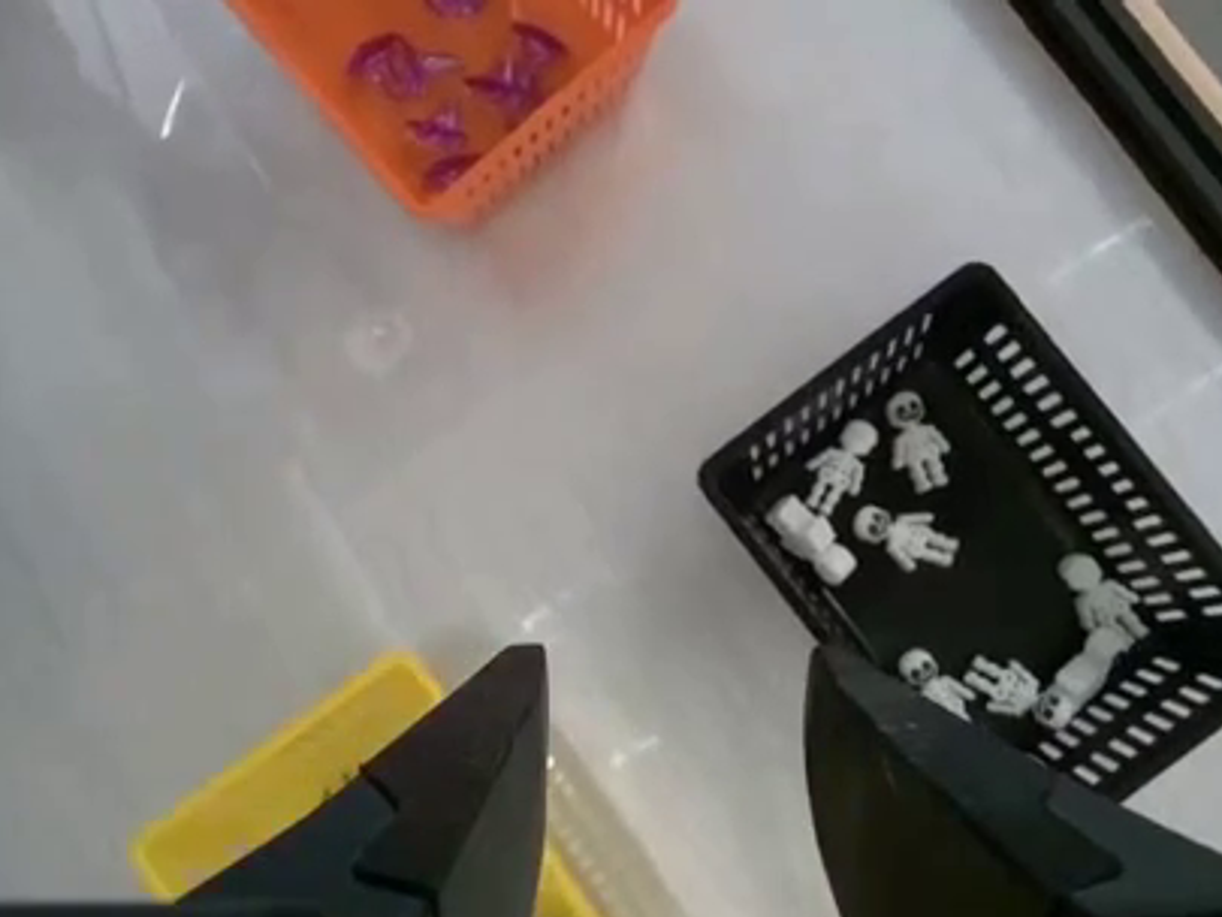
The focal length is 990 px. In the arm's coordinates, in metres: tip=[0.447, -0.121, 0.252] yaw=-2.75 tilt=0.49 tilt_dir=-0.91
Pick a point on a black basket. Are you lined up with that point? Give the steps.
Black basket: at (1006, 544)
Going straight down, the gripper lands at: (731, 668)
Error right in the picture ~ 0.096 m
Error up in the picture ~ 0.044 m
Picture right, in the arm's axes = (cos(yaw), sin(yaw)) = (cos(-2.75), sin(-2.75)) = (-0.924, -0.382)
Picture up, in the arm's axes = (-sin(yaw), cos(yaw)) = (0.382, -0.924)
Move = error right * picture right + error up * picture up = 0.096 * (-0.924, -0.382) + 0.044 * (0.382, -0.924) = (-0.072, -0.077) m
Goal = tip + move = (0.447, -0.121) + (-0.072, -0.077) = (0.375, -0.198) m
Distance to move = sqrt((-0.072)**2 + (-0.077)**2) = 0.105 m
Lined up (within 0.02 m)? 0.105 >= 0.02, so no
